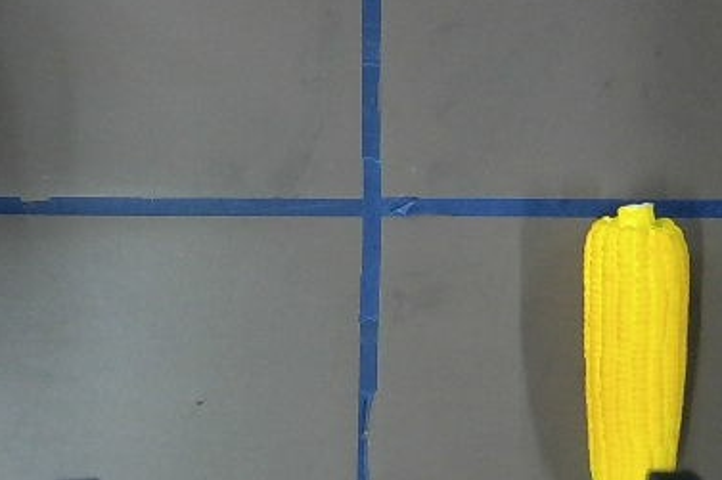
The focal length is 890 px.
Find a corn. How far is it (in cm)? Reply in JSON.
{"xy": [636, 259], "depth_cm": 43.3}
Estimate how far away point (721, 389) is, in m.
0.48
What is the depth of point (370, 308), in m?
0.48
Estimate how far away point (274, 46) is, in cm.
47.1
